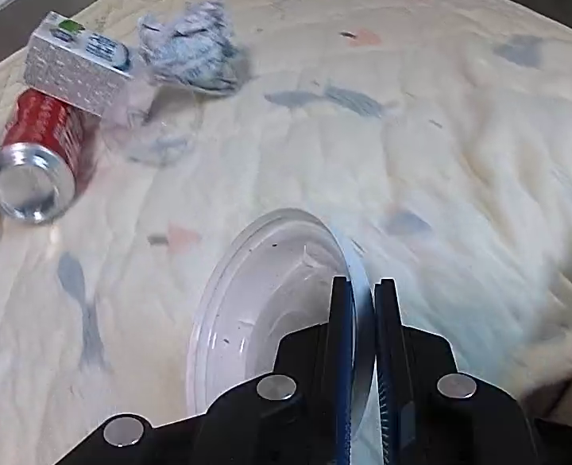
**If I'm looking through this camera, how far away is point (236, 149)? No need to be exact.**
Close to 31 centimeters.

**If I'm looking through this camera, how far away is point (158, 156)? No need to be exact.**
Close to 33 centimeters.

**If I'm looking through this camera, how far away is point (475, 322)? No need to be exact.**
Close to 19 centimeters.

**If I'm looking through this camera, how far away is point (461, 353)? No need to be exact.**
Close to 19 centimeters.

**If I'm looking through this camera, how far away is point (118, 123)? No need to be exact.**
Close to 36 centimeters.

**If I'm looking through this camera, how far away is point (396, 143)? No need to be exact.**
Close to 27 centimeters.

